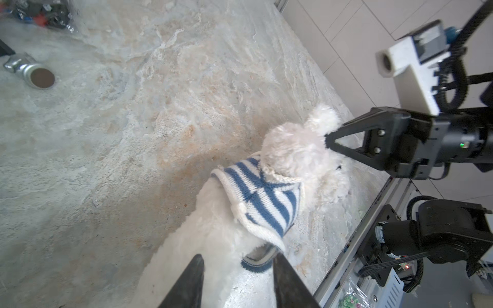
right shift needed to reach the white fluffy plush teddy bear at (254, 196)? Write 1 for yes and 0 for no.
1
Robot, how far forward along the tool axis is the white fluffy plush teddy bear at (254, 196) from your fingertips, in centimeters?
6.9 cm
